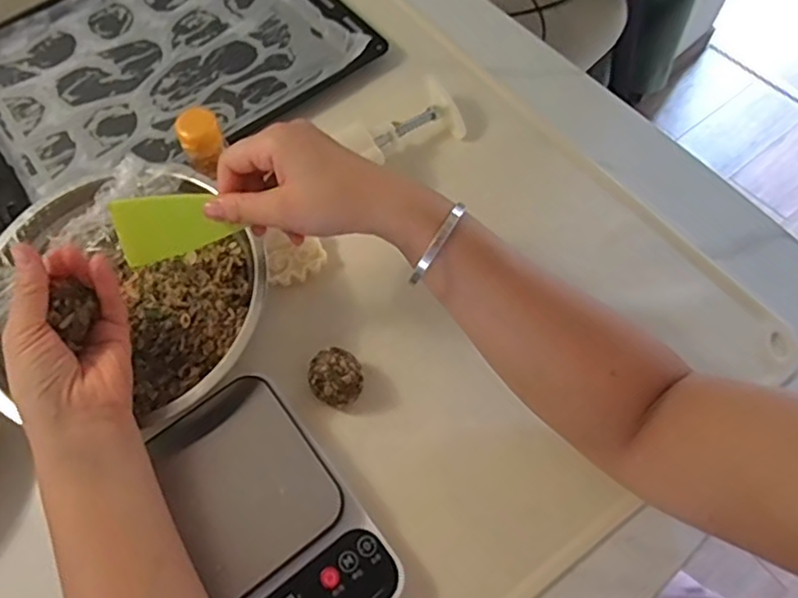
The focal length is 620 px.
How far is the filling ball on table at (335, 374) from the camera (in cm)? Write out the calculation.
Endpoints: (336, 346), (336, 409)
True size: about 4.6 cm
Apparent size = 409 - 346 = 63 px
Depth = focal length * true size / apparent size = 620 * 4.6 / 63 = 45.3 cm
